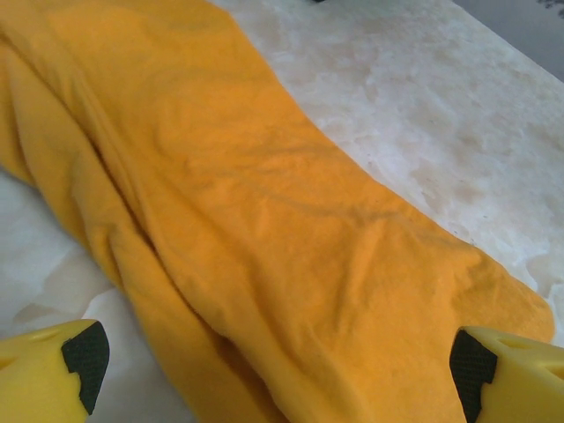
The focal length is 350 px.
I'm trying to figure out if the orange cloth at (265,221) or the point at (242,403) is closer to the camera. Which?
the point at (242,403)
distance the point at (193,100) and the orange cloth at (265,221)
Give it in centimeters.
roughly 9.2 cm
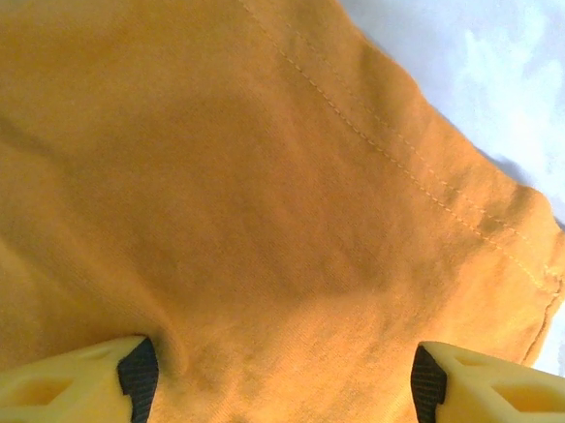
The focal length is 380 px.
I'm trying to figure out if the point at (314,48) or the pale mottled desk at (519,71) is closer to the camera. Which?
the point at (314,48)
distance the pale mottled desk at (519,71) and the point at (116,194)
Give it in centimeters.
roughly 13.2 cm
